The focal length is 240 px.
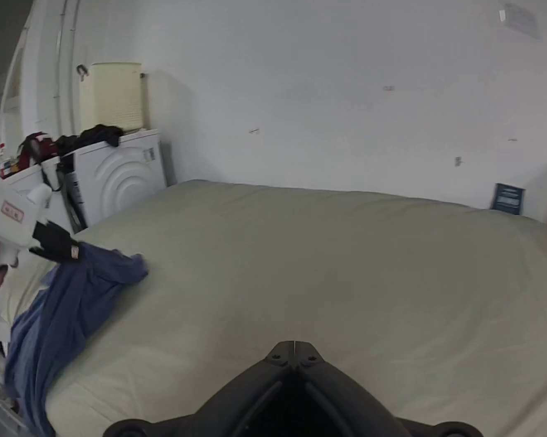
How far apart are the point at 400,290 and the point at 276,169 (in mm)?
918

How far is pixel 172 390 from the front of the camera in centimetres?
23.7

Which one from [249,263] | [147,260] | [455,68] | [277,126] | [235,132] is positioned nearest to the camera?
[249,263]

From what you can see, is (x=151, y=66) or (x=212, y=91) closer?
(x=212, y=91)

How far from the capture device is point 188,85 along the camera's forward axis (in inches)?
47.64

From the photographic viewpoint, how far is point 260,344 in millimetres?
308

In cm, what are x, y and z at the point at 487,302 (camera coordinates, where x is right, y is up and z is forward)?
(40.3, -15.1, 30.0)

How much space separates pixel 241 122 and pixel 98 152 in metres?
0.734

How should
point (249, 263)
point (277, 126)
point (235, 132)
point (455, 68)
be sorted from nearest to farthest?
1. point (249, 263)
2. point (455, 68)
3. point (277, 126)
4. point (235, 132)

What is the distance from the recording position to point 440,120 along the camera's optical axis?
77.7 cm

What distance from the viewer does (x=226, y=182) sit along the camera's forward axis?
3.999 feet

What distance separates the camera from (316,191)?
38.86 inches

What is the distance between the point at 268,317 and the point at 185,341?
0.138m

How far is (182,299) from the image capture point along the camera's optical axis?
0.407 m

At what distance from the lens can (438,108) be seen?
0.763m

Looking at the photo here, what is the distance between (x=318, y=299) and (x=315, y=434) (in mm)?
330

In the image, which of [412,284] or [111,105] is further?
[111,105]

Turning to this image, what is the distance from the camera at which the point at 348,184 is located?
1.059 metres

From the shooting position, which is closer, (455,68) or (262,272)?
(262,272)

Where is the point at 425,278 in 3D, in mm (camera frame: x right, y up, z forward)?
(304, -117, 397)

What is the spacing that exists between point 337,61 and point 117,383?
1.227 meters

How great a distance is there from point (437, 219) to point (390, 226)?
20.9 centimetres

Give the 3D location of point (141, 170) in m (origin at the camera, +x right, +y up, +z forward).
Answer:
(-0.743, 0.279, 1.193)
